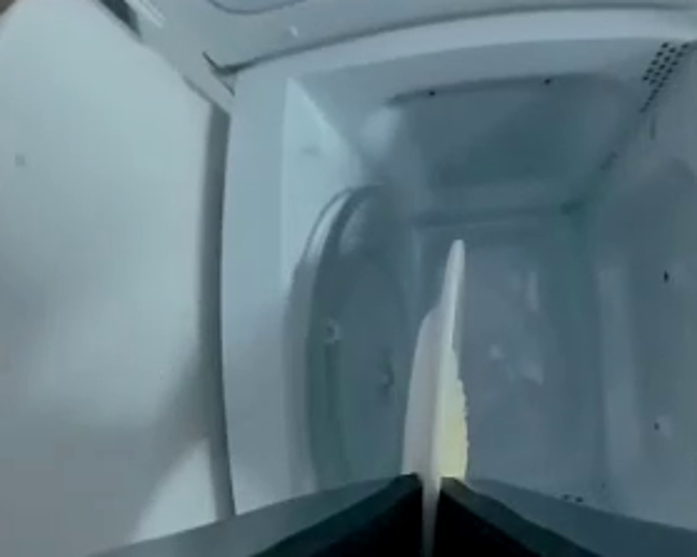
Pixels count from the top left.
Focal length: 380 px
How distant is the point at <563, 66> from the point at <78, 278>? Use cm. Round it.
19cm
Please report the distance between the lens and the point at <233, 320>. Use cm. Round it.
15cm
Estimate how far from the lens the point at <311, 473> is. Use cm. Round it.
14cm
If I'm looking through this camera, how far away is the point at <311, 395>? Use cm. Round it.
15cm
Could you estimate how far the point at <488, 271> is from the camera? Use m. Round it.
0.36m
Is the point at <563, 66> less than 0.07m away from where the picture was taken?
No
